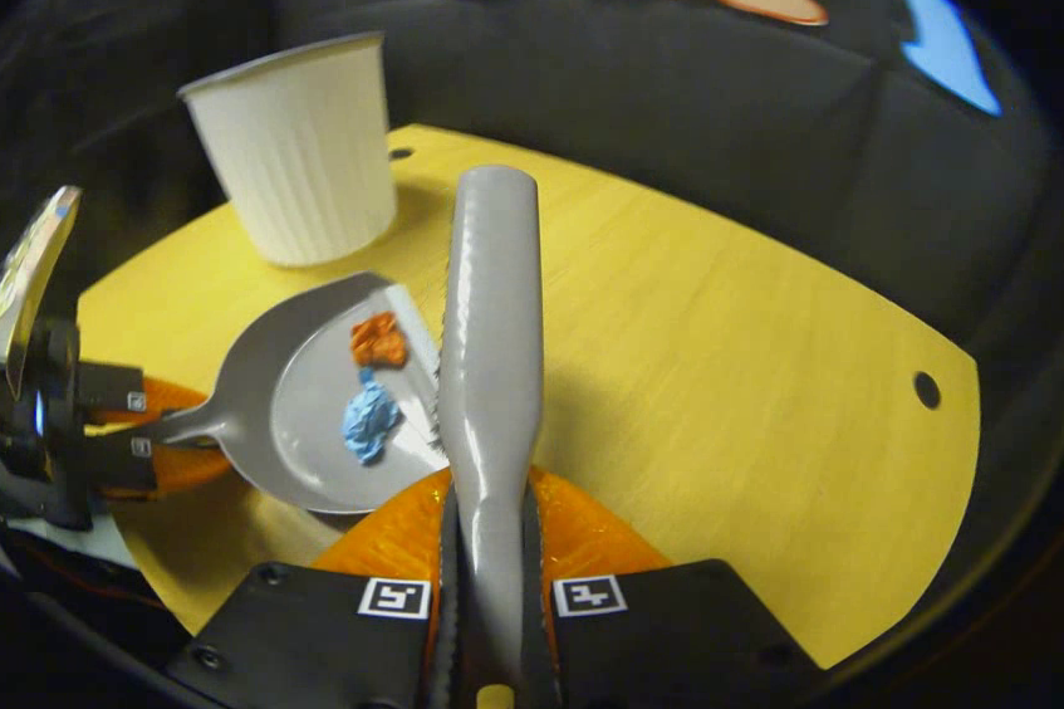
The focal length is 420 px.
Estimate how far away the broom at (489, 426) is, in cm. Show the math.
True size: about 2.8 cm
Edges: (440, 426), (538, 426)
Apparent size = 538 - 440 = 98 px
Depth = focal length * true size / apparent size = 420 * 2.8 / 98 = 12.0 cm
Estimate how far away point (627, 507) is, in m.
0.20
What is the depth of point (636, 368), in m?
0.26
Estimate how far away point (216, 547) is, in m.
0.19
